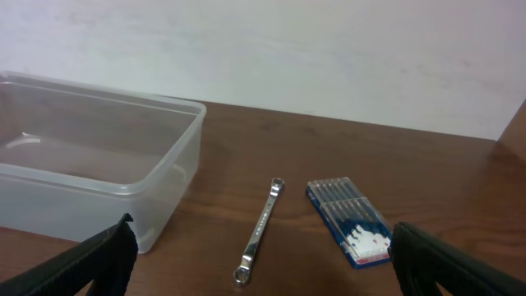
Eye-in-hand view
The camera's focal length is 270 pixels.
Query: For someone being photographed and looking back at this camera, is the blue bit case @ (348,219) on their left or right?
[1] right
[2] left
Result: 2
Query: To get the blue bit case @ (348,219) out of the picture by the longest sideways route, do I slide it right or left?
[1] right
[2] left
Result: 2
